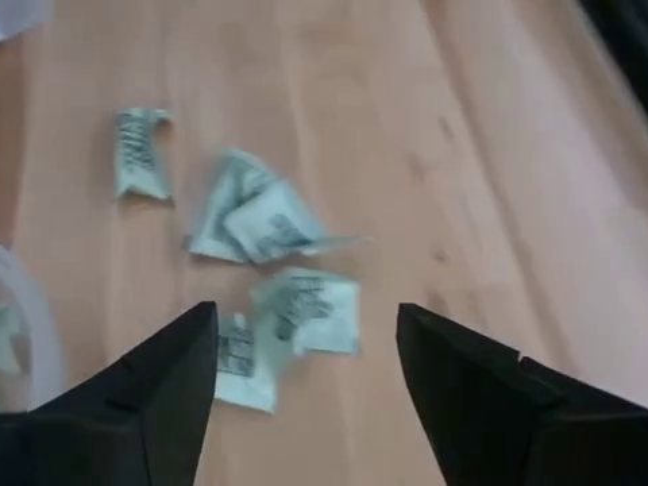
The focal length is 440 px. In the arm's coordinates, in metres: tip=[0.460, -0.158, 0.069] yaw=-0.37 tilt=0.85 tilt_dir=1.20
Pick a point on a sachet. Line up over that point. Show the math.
Sachet: pixel (305, 311)
Spot straight below the gripper: (295, 379)
Error right in the picture ≈ 0.005 m
Error up in the picture ≈ 0.027 m
Picture right, in the arm's axes = (cos(yaw), sin(yaw)) = (cos(-0.37), sin(-0.37)) = (0.932, -0.362)
Picture up, in the arm's axes = (-sin(yaw), cos(yaw)) = (0.362, 0.932)
Move = error right * picture right + error up * picture up = 0.005 * (0.932, -0.362) + 0.027 * (0.362, 0.932) = (0.014, 0.023) m
New position = tip + move = (0.460, -0.158) + (0.014, 0.023) = (0.474, -0.135) m
Length of the move = sqrt(0.014^2 + 0.023^2) = 0.027 m
Lined up already (within 0.02 m)? 0.027 >= 0.02, so no
